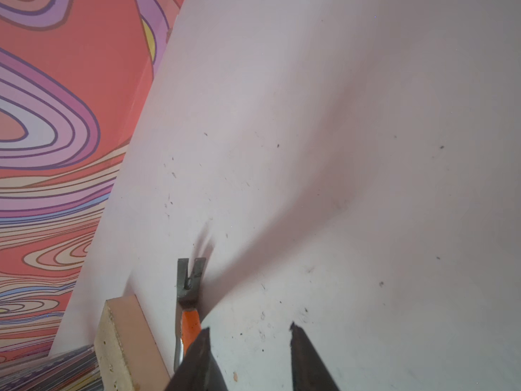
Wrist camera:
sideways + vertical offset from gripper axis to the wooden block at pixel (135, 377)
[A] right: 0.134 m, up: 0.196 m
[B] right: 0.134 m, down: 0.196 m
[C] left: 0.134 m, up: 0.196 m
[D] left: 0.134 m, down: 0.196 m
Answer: D
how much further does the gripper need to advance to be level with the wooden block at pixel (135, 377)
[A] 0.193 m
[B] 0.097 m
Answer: B
